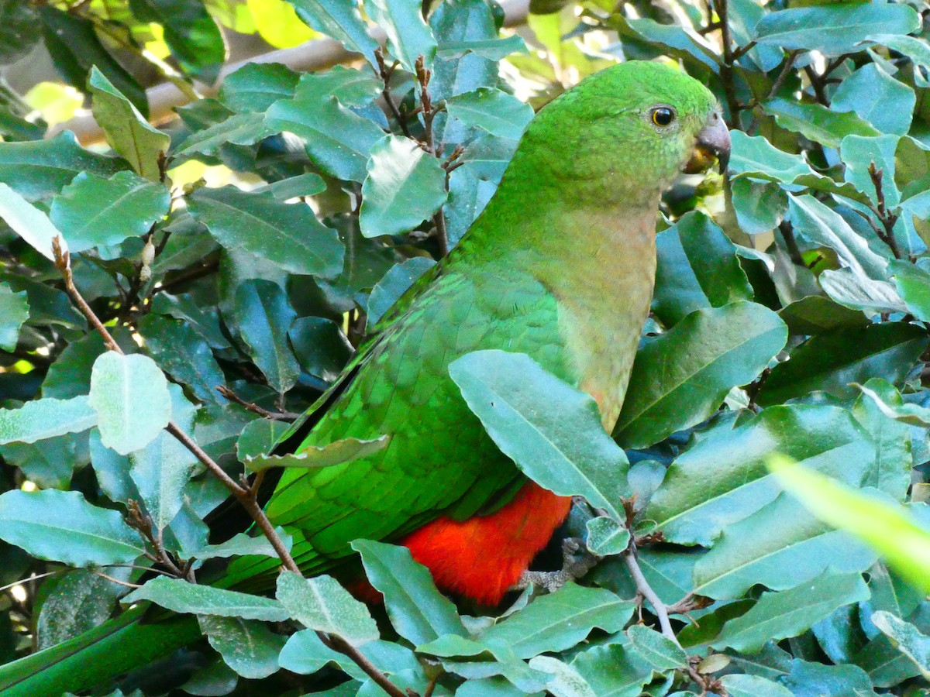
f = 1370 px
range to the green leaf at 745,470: 37.8cm
